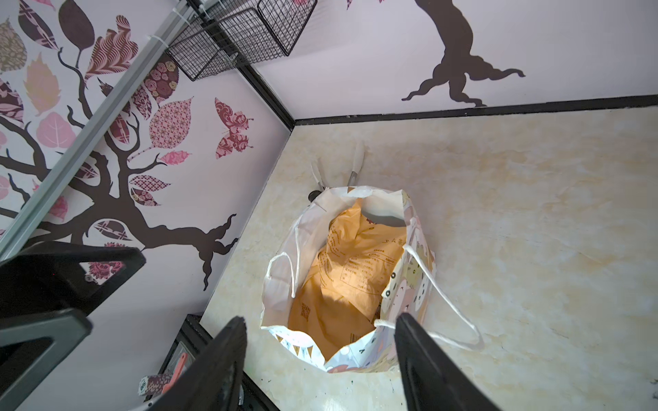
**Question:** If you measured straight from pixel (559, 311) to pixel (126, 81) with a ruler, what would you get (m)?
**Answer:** 0.911 meters

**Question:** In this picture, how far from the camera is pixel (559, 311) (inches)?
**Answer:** 13.1 inches

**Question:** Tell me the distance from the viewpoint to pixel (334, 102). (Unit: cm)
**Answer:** 76.6 centimeters

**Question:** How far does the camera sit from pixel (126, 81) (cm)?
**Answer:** 53.0 centimeters

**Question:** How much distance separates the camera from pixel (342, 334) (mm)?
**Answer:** 307 millimeters

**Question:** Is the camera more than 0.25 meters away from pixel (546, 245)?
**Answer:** yes

